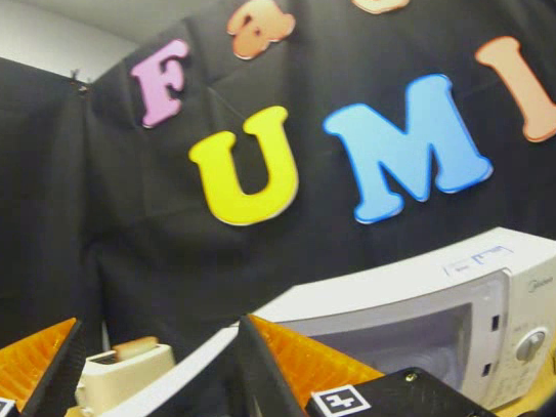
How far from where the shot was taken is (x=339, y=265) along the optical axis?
2.502ft

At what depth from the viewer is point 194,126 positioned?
37.87 inches

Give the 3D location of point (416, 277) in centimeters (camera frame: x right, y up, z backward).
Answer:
(20.0, -10.7, -43.5)

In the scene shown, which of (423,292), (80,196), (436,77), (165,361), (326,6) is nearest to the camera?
(423,292)

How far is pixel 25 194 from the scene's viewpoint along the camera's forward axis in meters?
0.834

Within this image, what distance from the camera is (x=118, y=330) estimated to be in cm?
94.3

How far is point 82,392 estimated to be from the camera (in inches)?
16.91

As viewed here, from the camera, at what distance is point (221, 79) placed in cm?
94.4

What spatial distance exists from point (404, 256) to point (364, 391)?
0.684 m

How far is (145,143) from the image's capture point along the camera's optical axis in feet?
3.355

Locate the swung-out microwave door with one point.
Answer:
[152,411]

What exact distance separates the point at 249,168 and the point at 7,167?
2.518 ft

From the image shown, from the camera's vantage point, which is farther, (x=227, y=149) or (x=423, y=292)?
(x=227, y=149)

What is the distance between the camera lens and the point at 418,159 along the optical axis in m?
0.720

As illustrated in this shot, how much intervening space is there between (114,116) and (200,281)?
76.7cm

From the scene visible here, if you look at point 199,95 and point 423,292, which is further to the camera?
point 199,95

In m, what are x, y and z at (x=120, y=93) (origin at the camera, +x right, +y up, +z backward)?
(-0.575, 0.507, -1.101)

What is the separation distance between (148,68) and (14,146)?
1.945ft
